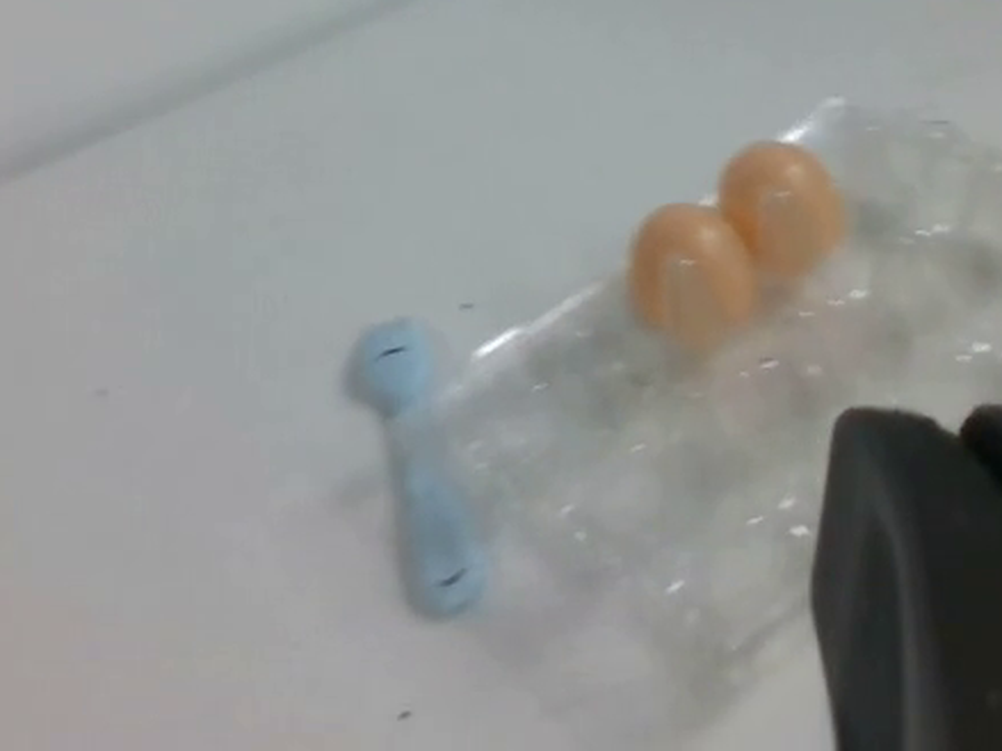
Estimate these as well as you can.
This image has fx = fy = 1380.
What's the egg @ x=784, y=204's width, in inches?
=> Approx. 1.5 inches
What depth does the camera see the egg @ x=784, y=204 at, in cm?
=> Approx. 51.0 centimetres
